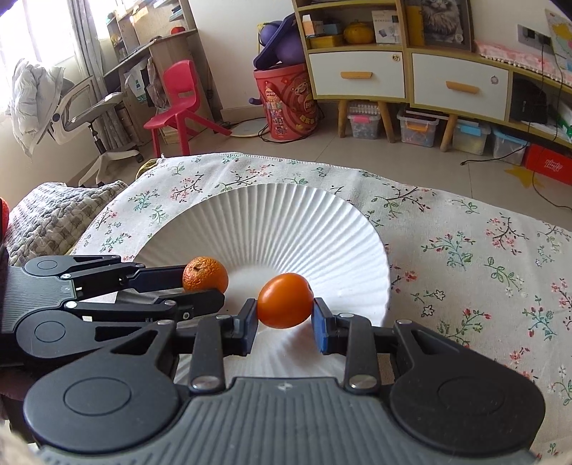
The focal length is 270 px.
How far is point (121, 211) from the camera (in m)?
0.352
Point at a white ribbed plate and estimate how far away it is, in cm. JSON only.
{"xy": [263, 231], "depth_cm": 24.0}
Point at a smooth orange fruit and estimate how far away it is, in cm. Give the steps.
Position in the image: (285, 304)
Opposite edges: (257, 300), (312, 300)
Size in pixels = 312 − 257 = 55 px
True size ≈ 2.9 cm
Distance = focal length × true size ÷ size in pixels = 270 × 2.9 ÷ 55 = 14.2 cm
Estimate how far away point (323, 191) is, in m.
0.227
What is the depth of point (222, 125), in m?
1.512
